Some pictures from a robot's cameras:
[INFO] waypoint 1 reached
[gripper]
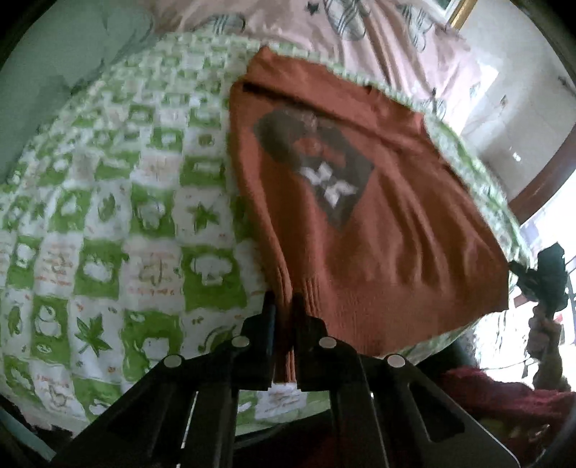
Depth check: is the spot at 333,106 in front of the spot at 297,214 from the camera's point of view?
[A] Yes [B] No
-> B
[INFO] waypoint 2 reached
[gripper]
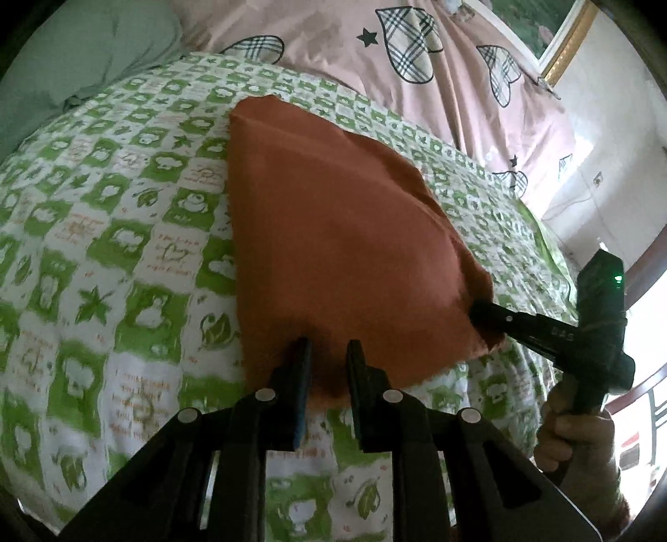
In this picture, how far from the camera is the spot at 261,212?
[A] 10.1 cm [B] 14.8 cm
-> B
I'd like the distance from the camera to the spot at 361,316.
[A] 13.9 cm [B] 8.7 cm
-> A
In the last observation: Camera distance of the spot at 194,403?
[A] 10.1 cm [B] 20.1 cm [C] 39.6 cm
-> A
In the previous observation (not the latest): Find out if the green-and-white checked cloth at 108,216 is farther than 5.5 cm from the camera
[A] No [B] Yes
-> B
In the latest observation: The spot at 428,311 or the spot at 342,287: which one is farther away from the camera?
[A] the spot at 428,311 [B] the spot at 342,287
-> A
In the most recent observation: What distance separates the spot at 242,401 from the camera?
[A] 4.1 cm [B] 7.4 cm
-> B
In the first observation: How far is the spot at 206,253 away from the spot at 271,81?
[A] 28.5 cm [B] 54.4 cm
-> A
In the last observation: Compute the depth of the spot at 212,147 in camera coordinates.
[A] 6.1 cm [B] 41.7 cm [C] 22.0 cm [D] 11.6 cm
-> C
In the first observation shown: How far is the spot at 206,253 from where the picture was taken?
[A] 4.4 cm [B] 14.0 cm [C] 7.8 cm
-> B
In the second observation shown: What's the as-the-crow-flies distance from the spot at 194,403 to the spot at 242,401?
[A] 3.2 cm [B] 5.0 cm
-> B
